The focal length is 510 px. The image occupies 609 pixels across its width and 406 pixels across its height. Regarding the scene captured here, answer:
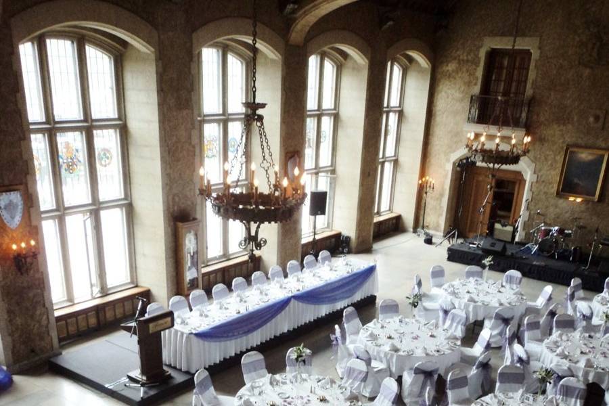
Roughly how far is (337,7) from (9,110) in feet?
22.2

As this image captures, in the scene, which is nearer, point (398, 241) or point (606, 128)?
point (606, 128)

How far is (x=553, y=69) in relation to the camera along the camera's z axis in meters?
13.3

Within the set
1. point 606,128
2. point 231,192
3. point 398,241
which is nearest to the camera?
point 231,192

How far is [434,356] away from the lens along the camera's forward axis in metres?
7.21

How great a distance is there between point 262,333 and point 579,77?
409 inches

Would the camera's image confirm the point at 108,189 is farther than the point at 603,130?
No

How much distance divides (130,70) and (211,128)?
7.30 ft

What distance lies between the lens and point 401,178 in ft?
53.4

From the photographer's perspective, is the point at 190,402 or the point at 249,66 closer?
the point at 190,402

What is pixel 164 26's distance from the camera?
8.56 meters

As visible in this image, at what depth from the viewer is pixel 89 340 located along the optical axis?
8781 mm

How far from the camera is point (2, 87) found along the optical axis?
691cm

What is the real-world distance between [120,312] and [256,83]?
5364 millimetres

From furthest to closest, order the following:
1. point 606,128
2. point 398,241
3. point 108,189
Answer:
point 398,241
point 606,128
point 108,189

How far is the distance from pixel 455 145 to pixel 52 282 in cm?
1145

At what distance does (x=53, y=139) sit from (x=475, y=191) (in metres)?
11.7

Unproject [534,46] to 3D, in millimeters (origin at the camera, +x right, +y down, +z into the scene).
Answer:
(6051, -4126, 13461)

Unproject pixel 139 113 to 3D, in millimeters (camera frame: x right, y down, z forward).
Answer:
(-2914, -1579, 9000)

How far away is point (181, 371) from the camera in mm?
7727

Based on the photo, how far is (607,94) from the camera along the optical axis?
12703 mm

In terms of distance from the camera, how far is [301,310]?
923cm

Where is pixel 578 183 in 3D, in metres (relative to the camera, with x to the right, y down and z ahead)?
(7.20, -0.51, 13.41)
